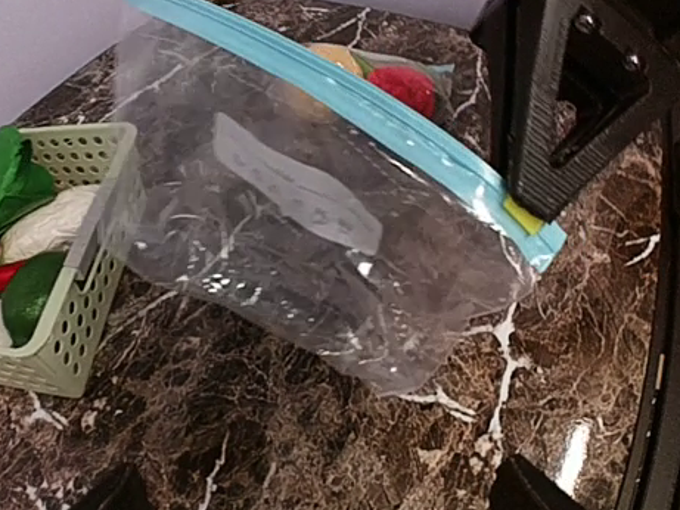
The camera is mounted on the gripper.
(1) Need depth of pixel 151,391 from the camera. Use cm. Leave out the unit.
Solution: 31.7
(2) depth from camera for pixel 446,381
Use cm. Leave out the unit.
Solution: 32.0
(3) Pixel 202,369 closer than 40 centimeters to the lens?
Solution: yes
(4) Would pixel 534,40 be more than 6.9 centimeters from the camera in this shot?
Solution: yes
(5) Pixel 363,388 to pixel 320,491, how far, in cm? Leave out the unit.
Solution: 7.3
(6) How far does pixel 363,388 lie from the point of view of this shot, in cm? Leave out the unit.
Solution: 31.8
